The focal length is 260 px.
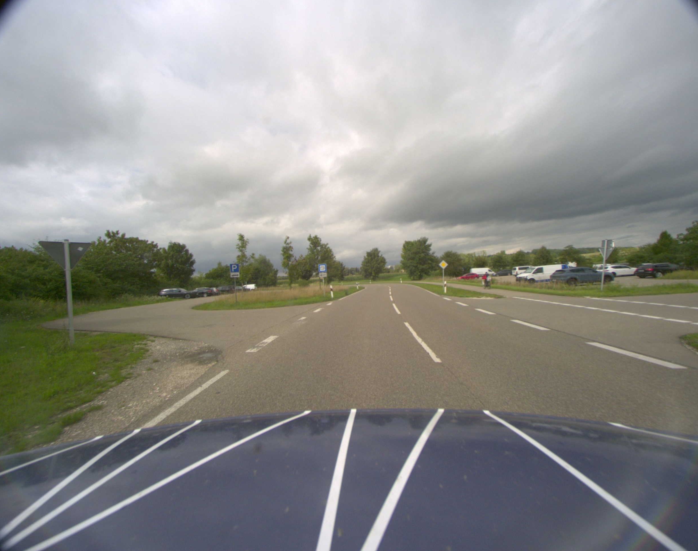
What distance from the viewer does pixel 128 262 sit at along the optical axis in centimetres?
3291

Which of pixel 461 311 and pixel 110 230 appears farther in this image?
pixel 110 230

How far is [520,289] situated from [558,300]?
8.41 metres

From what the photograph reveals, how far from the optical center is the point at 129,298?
26018 millimetres

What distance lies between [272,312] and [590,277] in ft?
83.5

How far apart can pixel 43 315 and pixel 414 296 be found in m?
23.9

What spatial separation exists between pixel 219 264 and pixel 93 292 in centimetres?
5149

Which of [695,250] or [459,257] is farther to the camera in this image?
[459,257]

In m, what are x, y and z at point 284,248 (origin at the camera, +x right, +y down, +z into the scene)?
(-6.88, -2.90, 27.88)

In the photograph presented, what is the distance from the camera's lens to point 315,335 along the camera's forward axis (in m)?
7.47

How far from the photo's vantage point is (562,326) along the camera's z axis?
7.89 m

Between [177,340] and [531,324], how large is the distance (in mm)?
11050

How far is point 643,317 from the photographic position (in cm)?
867

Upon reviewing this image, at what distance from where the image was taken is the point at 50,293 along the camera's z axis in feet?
67.2

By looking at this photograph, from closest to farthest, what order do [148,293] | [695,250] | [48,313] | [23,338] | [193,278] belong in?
[23,338]
[48,313]
[695,250]
[148,293]
[193,278]

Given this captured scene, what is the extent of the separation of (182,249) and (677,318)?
62646 millimetres

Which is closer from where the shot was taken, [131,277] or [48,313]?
[48,313]

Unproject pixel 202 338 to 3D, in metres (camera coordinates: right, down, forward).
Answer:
(-4.37, 1.87, 7.79)

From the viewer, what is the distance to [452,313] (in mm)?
11037

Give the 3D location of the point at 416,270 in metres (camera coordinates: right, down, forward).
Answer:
(17.01, -1.31, 64.65)

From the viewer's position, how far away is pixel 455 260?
7443cm

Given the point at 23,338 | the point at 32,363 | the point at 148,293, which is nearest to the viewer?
the point at 32,363

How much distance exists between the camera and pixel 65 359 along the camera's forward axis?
5.98m
